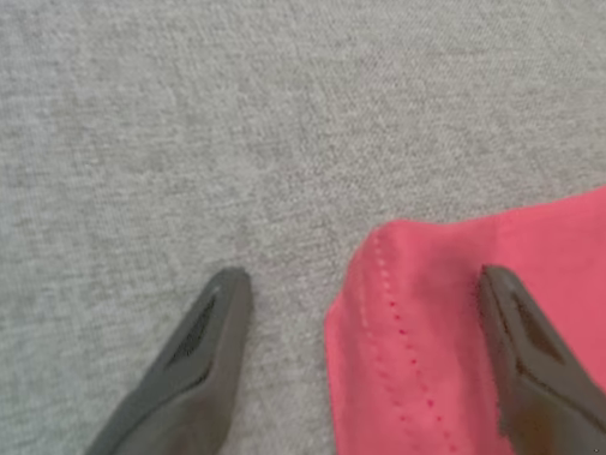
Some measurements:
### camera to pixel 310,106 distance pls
4.7 inches.

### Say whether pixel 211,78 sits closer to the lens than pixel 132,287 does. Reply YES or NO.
NO.

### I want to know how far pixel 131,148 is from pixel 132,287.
1.0 inches.

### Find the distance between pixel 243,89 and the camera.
4.6 inches.

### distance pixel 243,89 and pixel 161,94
0.6 inches.

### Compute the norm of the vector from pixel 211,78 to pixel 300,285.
1.8 inches.

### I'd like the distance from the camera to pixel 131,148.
4.2 inches.

